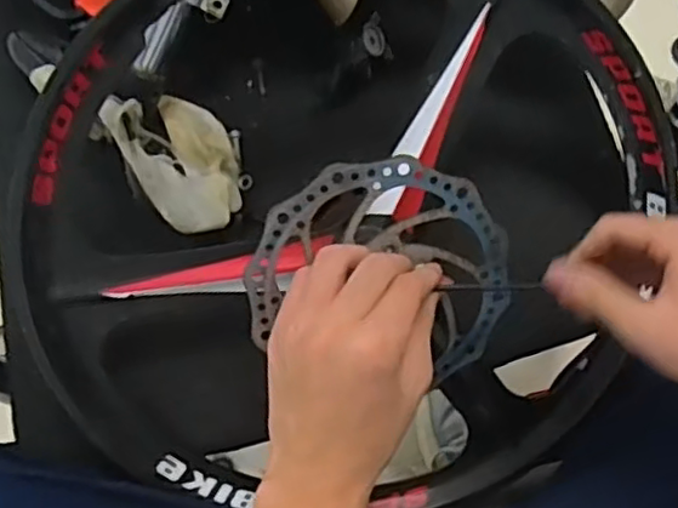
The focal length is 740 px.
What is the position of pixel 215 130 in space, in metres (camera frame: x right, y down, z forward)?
(-0.091, -0.094, 0.565)

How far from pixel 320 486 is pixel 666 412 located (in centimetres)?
29.3

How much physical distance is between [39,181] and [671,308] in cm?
35.0

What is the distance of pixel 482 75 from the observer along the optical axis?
45.0cm

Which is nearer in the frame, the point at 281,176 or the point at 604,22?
the point at 604,22

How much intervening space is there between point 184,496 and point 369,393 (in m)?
0.219

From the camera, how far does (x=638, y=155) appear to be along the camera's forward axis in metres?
0.473

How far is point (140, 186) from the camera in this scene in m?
0.476

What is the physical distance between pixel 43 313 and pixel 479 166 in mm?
317

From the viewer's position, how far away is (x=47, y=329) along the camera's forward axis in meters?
0.467

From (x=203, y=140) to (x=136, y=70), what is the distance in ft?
0.228

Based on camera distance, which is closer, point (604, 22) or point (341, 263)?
point (341, 263)

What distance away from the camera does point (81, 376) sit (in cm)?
48.2

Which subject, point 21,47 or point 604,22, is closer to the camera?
point 604,22

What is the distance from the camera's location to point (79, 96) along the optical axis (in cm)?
42.5

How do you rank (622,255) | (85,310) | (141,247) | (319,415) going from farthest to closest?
(141,247) > (85,310) > (622,255) > (319,415)

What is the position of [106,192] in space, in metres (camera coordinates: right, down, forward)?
(-0.159, -0.044, 0.530)

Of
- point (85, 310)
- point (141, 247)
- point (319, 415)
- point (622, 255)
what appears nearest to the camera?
point (319, 415)

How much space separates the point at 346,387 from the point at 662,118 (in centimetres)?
27.2

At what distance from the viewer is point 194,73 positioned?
58.3 cm

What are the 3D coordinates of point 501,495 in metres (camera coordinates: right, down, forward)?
(0.123, 0.180, 0.554)

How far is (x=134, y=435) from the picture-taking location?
1.651 ft

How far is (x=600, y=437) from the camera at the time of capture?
52.6cm
